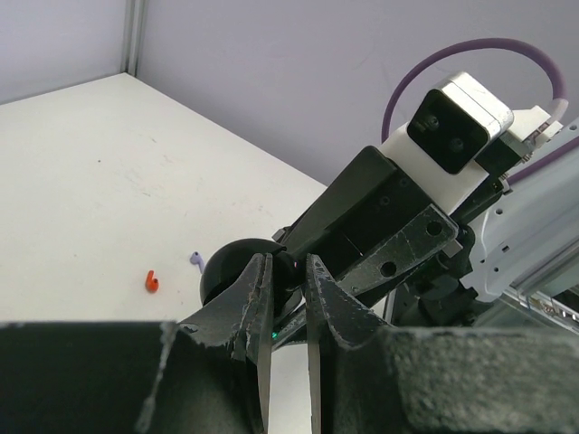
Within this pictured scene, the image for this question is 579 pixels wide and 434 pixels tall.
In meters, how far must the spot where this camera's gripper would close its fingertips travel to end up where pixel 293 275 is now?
0.014

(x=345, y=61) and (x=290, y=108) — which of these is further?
(x=290, y=108)

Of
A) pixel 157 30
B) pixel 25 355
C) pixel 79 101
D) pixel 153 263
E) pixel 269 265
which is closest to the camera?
pixel 25 355

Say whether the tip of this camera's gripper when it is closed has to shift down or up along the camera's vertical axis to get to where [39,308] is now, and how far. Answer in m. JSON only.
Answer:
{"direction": "down", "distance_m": 0.076}

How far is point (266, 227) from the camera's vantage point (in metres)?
0.599

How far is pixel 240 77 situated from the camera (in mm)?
747

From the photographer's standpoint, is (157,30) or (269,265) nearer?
(269,265)

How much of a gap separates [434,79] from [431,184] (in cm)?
51.0

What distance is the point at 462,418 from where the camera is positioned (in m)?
0.029

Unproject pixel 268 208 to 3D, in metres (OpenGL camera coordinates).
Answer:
(-0.039, 0.022, -0.638)

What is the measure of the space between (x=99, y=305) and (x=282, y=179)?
0.421 meters

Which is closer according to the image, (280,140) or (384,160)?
(384,160)

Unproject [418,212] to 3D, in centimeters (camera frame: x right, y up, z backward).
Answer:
(7.3, 0.4, -20.2)

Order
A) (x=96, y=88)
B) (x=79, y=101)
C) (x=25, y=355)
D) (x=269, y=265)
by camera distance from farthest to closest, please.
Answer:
(x=96, y=88) > (x=79, y=101) > (x=269, y=265) > (x=25, y=355)

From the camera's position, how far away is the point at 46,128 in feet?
1.863

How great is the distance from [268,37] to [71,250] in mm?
521

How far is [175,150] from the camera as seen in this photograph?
2.153 ft

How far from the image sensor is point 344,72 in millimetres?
676

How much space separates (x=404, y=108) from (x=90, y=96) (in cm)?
60.3

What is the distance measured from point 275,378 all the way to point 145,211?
30.1cm

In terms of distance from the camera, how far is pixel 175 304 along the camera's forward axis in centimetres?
43.6

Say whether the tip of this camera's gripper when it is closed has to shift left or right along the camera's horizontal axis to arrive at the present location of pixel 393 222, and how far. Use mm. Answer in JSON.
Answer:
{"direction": "right", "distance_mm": 61}

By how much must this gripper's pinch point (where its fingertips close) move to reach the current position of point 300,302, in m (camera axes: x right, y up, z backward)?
(0.005, -0.022, -0.023)

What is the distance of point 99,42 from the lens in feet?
2.316

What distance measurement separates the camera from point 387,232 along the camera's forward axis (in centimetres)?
20.9

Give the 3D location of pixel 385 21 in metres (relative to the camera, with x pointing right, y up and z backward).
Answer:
(0.167, 0.346, -0.611)

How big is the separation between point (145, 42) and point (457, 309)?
0.806 metres
